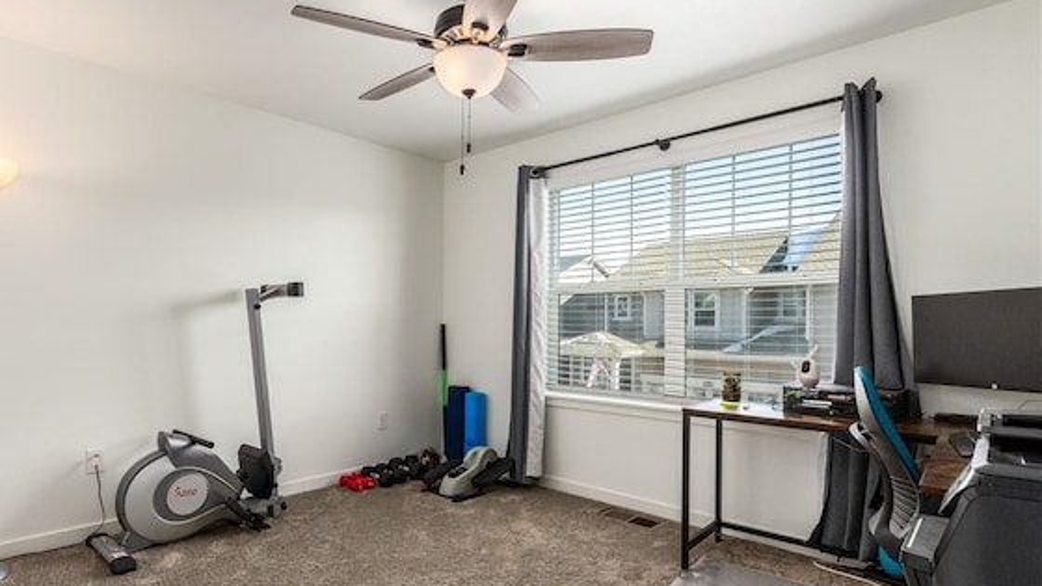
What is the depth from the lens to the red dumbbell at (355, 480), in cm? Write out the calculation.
Edges: (338, 482), (376, 482)
Physical span parallel to the image plane ~ 26.9 cm
Span in the image = 376 - 338 = 38 px
Focal length ~ 560 px
Distance = focal length * physical span / span in the image = 560 * 26.9 / 38 = 396.4 cm
